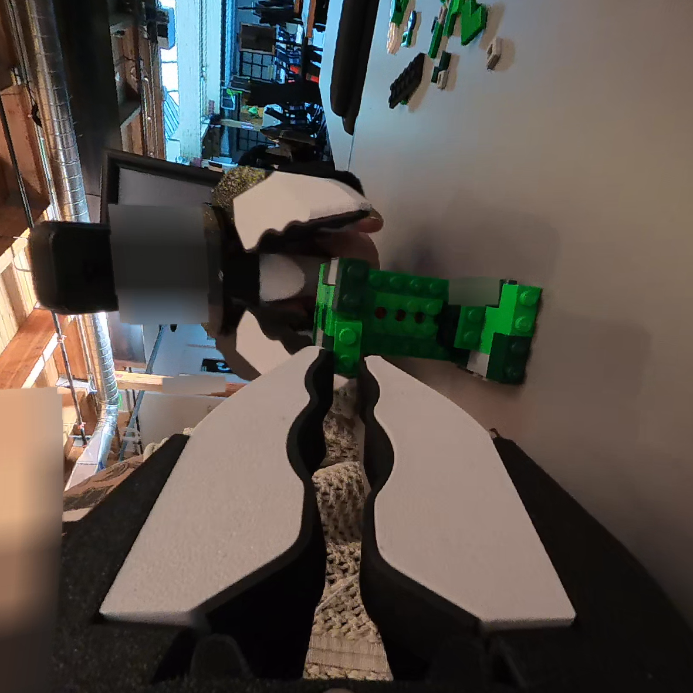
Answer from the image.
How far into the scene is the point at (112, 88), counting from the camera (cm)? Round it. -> 493 centimetres
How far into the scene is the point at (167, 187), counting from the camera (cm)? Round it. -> 82 centimetres
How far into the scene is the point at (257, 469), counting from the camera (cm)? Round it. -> 8 centimetres
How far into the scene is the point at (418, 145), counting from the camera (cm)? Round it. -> 31 centimetres
